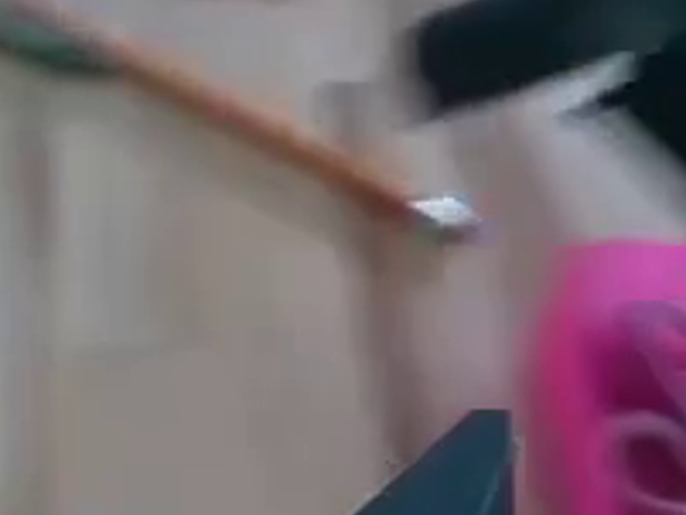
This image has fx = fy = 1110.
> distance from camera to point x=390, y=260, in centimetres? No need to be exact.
about 36 cm
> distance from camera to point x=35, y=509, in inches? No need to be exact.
about 12 in
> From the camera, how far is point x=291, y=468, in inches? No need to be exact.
about 12 in
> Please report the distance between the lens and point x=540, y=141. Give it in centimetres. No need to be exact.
about 42 cm
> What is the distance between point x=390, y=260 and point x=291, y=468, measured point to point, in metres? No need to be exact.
about 0.08 m
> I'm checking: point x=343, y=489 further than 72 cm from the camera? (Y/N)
N
